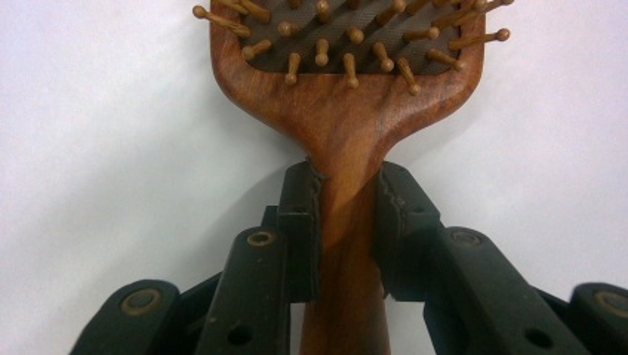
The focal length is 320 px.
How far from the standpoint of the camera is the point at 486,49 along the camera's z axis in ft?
0.396

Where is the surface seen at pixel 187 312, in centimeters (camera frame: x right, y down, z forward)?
(-2.5, 2.6, 6.2)

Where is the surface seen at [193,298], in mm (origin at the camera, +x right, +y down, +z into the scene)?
(-24, 24, 64)

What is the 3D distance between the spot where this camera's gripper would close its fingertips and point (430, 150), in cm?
3.7

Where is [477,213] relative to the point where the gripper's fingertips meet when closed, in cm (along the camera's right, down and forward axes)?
(4.9, 0.5, 0.1)

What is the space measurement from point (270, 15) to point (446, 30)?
0.151ft

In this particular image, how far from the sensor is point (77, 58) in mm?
124

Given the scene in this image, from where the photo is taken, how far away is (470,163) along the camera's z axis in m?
0.116

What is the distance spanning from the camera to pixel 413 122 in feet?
0.283

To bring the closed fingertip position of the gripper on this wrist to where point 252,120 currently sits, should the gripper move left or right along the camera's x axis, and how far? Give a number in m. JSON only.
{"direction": "left", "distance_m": 0.032}

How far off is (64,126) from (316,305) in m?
0.115

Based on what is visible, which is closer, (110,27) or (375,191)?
(375,191)

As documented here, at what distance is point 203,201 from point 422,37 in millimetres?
88

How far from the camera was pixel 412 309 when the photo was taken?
0.108 m

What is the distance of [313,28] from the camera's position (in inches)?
3.27

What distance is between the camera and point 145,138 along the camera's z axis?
12.0 centimetres

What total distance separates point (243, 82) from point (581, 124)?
0.121 metres

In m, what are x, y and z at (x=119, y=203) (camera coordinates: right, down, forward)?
(-0.072, 0.009, 0.117)

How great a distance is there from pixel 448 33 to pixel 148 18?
0.111 m

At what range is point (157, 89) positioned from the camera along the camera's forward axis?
122 millimetres

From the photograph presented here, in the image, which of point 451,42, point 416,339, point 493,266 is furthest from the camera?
point 416,339

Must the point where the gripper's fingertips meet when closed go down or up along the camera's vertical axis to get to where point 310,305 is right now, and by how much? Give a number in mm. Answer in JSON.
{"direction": "down", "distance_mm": 28}

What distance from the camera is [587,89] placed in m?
0.118

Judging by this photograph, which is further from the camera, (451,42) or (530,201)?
(530,201)

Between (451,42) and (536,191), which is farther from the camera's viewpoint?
(536,191)

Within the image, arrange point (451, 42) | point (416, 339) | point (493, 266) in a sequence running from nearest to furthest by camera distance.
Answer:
point (493, 266) < point (451, 42) < point (416, 339)

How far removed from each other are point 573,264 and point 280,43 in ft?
0.403
